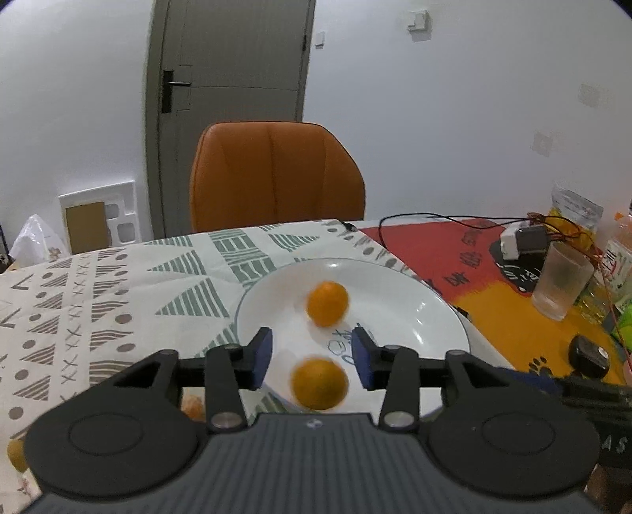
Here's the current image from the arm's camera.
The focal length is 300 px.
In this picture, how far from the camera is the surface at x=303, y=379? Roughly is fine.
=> Roughly 6 inches.
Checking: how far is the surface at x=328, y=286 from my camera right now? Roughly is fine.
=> Roughly 10 inches.
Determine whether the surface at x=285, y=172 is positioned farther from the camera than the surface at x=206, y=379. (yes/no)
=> Yes.
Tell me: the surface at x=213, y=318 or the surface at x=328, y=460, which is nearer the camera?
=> The surface at x=328, y=460.
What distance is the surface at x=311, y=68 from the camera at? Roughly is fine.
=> Roughly 55 inches.
